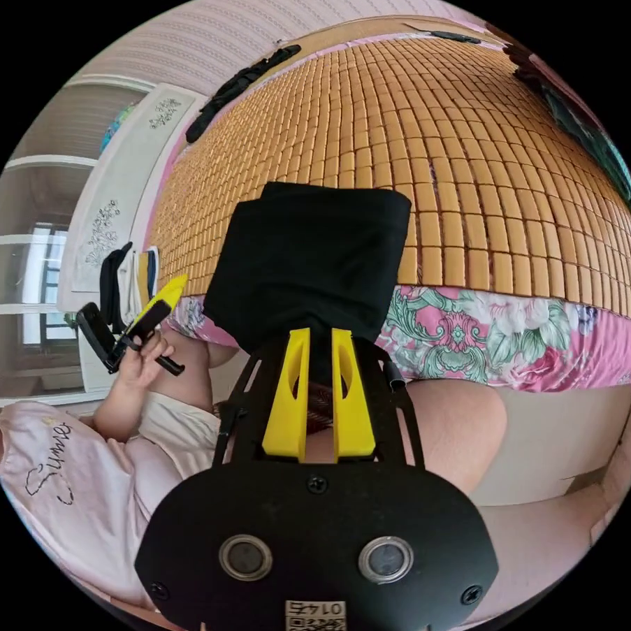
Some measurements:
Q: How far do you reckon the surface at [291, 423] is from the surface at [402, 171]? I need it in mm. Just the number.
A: 280
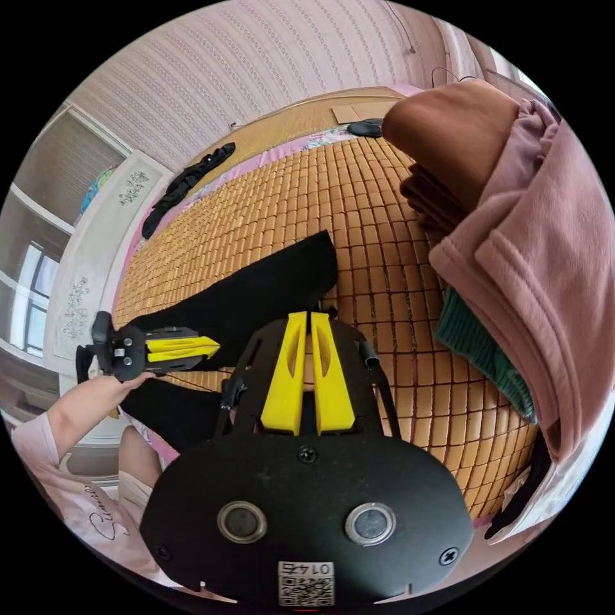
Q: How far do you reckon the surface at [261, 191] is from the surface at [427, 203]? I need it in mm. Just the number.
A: 422
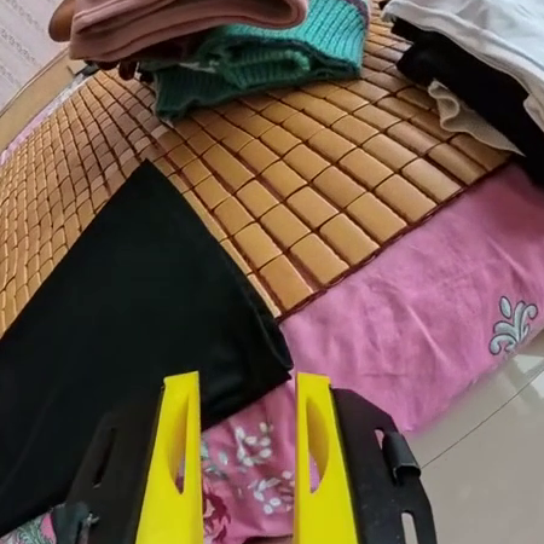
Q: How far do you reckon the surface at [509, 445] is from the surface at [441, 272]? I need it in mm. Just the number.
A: 567
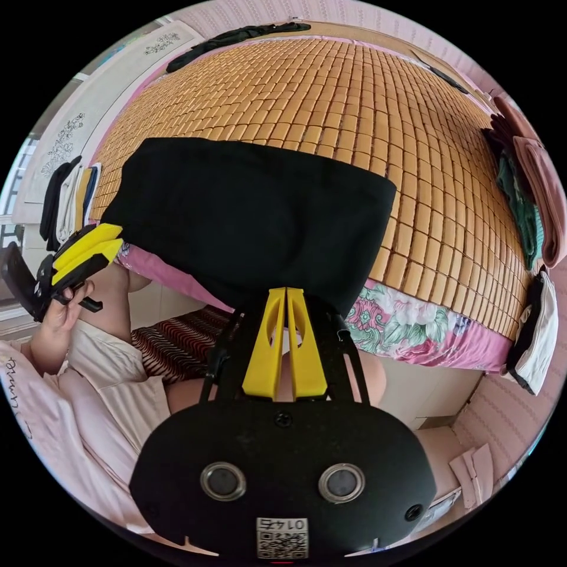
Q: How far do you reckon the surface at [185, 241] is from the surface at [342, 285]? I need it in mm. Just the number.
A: 206
